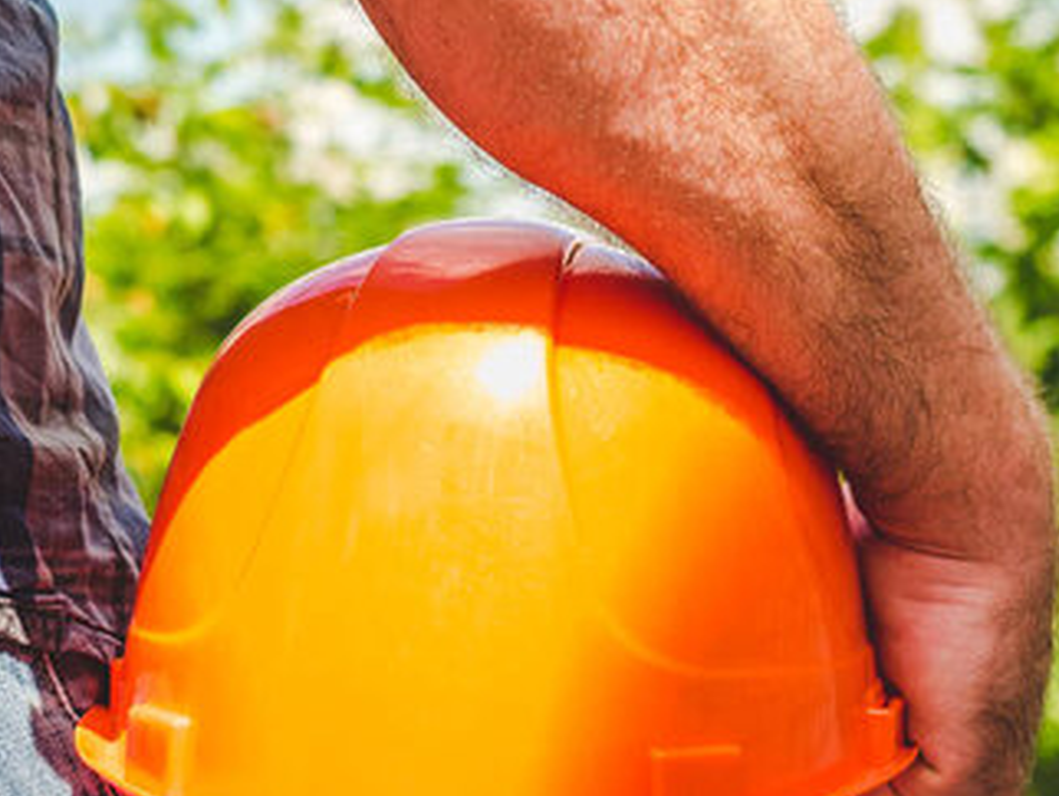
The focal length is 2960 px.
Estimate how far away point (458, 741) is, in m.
0.809
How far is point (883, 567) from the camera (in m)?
0.904
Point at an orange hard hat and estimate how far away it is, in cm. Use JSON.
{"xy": [491, 610], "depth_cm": 81.1}
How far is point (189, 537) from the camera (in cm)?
86.5
